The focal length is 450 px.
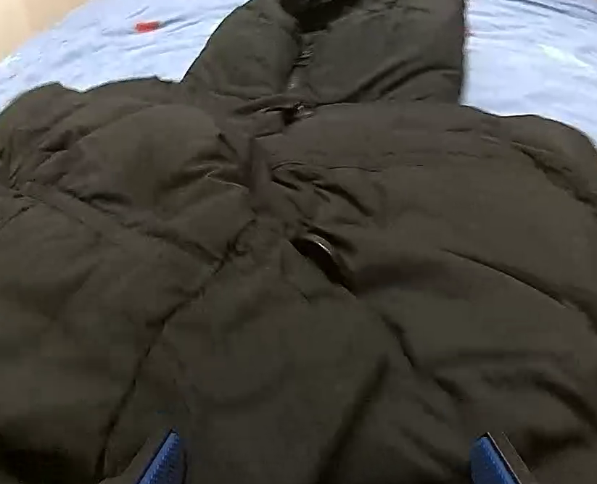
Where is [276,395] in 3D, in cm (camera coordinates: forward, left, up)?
(12.4, 0.7, -4.5)

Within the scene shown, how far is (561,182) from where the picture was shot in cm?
18.4

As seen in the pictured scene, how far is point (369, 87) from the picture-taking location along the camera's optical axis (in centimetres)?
33.6

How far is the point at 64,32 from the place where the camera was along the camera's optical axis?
809 mm

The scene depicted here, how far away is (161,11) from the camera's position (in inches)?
30.71

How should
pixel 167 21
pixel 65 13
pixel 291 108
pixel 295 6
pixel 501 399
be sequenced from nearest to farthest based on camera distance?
pixel 501 399 → pixel 291 108 → pixel 295 6 → pixel 167 21 → pixel 65 13

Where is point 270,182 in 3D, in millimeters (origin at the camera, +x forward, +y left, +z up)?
(179, 12, 25)

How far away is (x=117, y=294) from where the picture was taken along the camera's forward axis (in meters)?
0.144

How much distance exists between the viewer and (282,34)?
0.382 m

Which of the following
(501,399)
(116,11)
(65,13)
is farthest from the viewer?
(65,13)

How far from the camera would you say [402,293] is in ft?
0.467

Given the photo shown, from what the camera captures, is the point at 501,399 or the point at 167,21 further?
the point at 167,21

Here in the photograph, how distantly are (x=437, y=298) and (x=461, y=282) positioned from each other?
0.41 inches

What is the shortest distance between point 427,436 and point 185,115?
0.589 feet

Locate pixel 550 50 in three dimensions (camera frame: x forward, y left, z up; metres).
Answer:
(0.582, -0.393, 0.328)

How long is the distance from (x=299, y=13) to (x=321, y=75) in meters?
0.163

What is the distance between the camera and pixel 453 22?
388 mm

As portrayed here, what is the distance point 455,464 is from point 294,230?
0.098m

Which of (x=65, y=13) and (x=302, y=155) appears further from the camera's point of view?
(x=65, y=13)

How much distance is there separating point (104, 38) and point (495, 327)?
2.646 ft

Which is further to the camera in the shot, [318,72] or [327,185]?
[318,72]

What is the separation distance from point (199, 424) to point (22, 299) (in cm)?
8.8

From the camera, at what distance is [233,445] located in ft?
0.381
